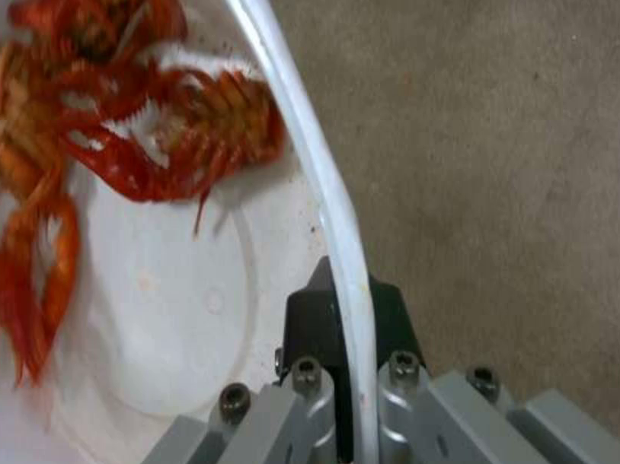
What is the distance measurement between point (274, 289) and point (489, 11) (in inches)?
23.56

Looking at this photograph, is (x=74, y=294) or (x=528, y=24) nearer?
(x=74, y=294)

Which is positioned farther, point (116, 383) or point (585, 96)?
point (585, 96)

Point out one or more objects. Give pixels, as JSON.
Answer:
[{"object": "white container", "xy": [326, 195]}]

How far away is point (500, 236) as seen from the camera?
0.65 meters

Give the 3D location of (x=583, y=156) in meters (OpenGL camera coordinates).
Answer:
(0.440, 0.091, -0.597)

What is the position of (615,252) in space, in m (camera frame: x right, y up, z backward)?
(0.498, -0.025, -0.600)

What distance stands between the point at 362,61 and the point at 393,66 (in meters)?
0.06

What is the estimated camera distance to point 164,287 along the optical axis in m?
0.20

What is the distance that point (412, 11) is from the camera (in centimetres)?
63.6

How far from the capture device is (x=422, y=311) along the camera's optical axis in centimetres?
69.9

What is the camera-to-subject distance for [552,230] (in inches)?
24.47

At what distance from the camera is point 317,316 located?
111mm

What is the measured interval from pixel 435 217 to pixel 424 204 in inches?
1.02

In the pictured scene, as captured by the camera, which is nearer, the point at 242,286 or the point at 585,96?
the point at 242,286

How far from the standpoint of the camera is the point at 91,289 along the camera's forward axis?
20.9cm

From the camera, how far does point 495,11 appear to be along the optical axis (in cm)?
60.5

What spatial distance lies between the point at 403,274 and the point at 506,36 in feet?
1.13
